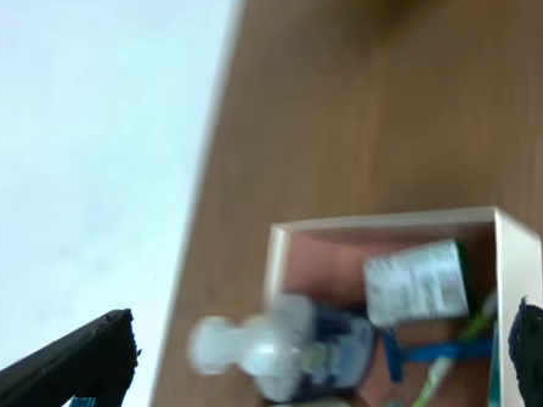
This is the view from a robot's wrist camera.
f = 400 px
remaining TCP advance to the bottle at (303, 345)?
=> 13.7 centimetres
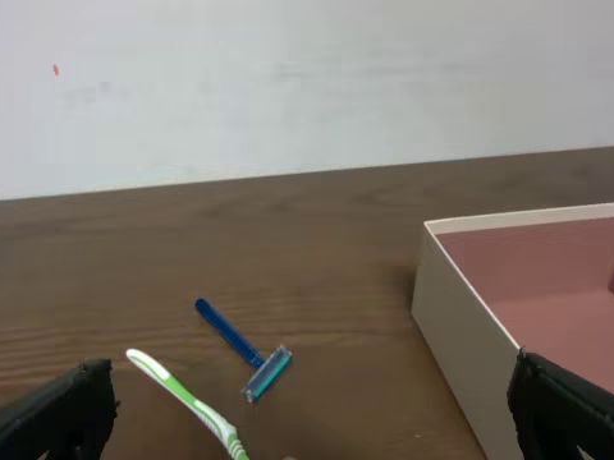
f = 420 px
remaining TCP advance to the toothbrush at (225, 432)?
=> 10.5 centimetres
